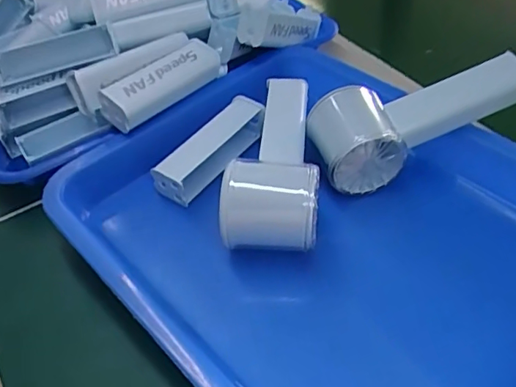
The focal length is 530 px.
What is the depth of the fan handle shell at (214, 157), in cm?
40.7
